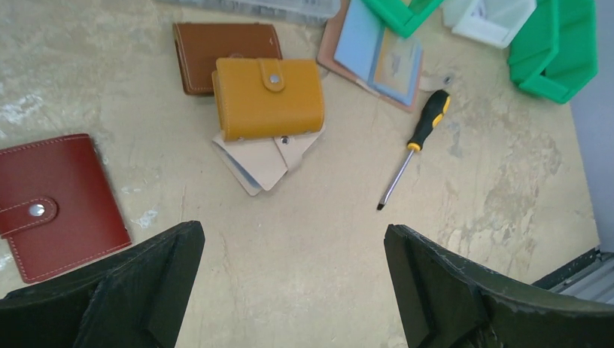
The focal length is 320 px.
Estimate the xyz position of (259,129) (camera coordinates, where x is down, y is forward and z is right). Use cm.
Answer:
(-4.3, 31.5, -4.6)

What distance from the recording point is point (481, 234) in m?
0.494

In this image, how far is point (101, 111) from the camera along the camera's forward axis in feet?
0.978

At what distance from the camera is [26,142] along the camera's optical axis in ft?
0.894

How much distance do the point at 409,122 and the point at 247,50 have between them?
0.799 feet

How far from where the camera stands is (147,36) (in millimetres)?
321

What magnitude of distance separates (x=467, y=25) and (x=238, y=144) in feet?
1.265

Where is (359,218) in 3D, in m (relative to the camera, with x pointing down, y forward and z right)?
(0.055, 0.404, 0.066)

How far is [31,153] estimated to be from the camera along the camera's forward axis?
0.833ft

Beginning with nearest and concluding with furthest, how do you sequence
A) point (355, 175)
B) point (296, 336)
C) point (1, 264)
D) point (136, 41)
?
point (1, 264) → point (136, 41) → point (296, 336) → point (355, 175)

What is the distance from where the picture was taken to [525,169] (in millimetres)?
558

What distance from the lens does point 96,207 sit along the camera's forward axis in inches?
10.68

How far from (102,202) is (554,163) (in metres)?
0.717

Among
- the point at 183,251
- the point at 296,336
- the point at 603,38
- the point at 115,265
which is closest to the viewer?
the point at 115,265

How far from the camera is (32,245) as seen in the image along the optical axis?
0.248 m

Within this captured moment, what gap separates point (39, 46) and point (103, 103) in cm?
6.7

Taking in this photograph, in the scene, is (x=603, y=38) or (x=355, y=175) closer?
(x=355, y=175)

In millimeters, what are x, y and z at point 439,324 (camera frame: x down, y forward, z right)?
(42, 89, 37)

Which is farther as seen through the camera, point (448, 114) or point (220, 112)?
point (448, 114)

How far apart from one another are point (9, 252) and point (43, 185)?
63 millimetres

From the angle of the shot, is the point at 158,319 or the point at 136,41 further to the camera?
the point at 136,41

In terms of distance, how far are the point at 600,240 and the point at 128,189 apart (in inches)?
33.14

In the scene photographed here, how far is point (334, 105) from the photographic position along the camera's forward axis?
405 mm
